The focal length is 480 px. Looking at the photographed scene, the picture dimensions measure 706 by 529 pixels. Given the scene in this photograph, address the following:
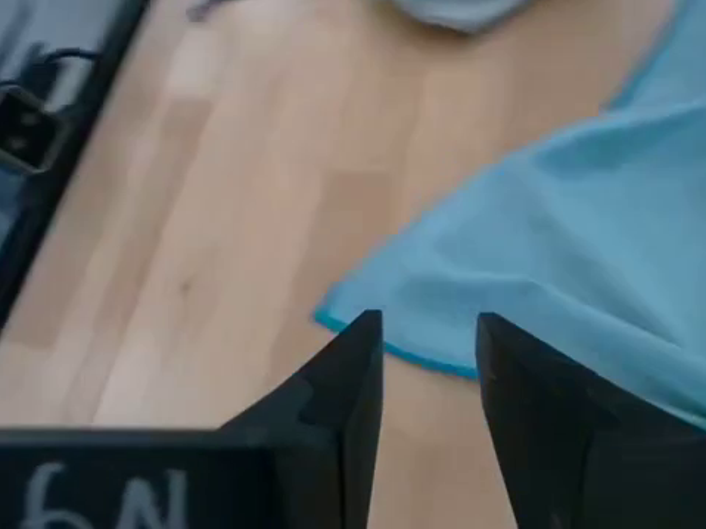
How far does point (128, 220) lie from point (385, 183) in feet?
0.566

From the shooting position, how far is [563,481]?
0.215 ft

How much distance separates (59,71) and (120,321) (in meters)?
0.197

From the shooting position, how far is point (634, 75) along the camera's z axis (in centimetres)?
24.4

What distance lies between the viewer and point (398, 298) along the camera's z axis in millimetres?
245

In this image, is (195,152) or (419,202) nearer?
(419,202)

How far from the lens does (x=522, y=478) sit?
0.265ft

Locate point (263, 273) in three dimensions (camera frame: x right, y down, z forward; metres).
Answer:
(-0.050, 0.005, 0.275)

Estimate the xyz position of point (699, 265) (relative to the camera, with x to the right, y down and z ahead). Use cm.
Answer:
(15.7, 0.1, 20.4)

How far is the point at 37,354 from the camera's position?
30.7cm

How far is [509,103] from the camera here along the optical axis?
263 mm

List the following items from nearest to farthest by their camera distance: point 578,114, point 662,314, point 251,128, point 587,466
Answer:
1. point 587,466
2. point 662,314
3. point 578,114
4. point 251,128

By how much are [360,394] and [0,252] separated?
360 mm

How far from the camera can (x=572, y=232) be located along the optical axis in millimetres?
227

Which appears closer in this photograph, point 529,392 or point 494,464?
point 529,392

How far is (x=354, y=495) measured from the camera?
71mm

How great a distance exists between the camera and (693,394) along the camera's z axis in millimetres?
188

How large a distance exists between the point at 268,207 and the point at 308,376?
224mm

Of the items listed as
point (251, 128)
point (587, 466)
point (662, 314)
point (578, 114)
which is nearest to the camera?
point (587, 466)

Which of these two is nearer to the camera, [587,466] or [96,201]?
[587,466]

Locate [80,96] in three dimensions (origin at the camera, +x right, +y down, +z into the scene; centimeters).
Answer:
(-20.0, -12.4, 36.4)

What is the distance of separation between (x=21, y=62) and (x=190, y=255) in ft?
0.624

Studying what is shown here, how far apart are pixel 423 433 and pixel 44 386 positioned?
230 millimetres
